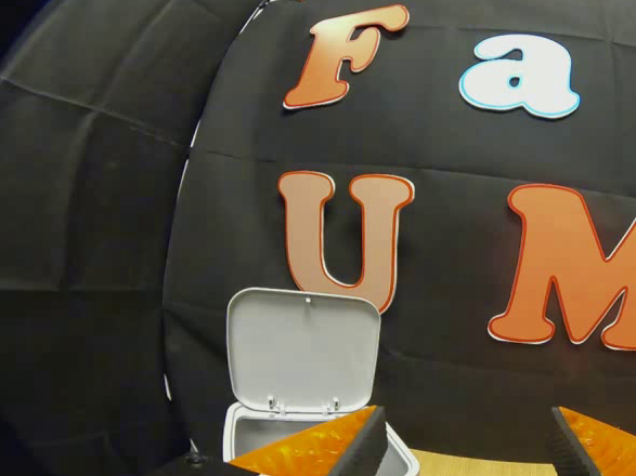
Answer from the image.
Input: Compute the depth of the spot at (402, 285) in camera coordinates. (in inches) Digits only.
Output: 25.6
Input: Find the depth of the spot at (441, 102). (in inches) Digits only.
Output: 24.6
Input: Quick one: how much further out is the spot at (274, 184) than the spot at (440, 345)? (in inches) Digits only.
Output: 8.1
Input: What is the direct line distance between the spot at (242, 343) and the spot at (274, 184)? (in inches) Digits only.
Output: 18.9
Input: How far back from the lens is the spot at (241, 40)? (in inches) Digits only.
Output: 36.6
Input: Calculate the distance from the spot at (440, 345) to the spot at (241, 40). (in inches) Digits only.
Output: 43.9
